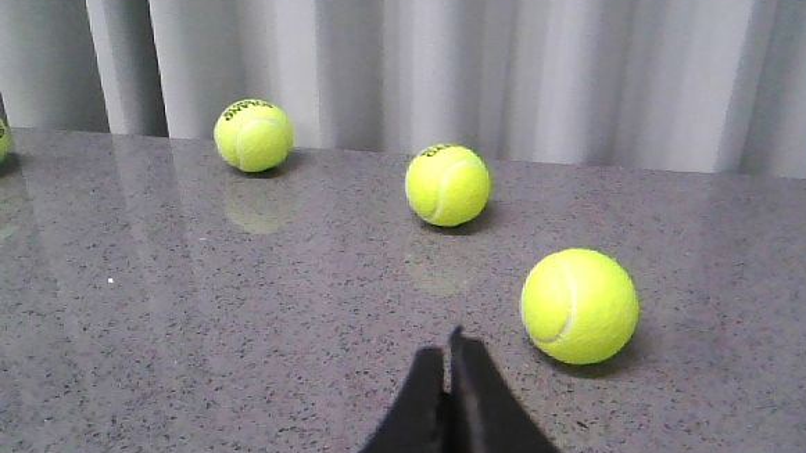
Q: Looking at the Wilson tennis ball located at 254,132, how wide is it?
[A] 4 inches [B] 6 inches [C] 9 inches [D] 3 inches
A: D
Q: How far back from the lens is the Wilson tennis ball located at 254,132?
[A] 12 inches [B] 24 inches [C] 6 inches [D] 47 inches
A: B
